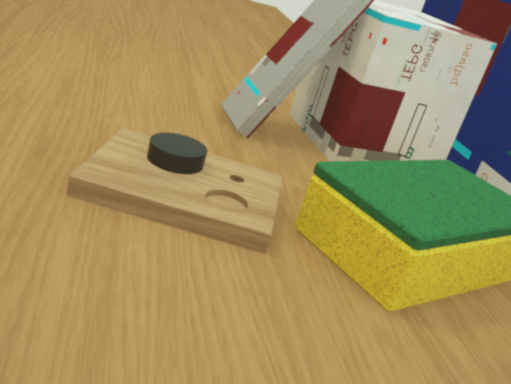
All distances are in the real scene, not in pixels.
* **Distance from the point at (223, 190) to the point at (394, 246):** 9 cm
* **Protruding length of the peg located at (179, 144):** 1 cm
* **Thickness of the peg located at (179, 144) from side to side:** 3 cm
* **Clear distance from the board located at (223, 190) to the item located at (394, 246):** 1 cm
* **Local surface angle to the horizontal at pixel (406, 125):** 90°
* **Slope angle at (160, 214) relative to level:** 90°
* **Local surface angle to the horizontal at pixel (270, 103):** 90°
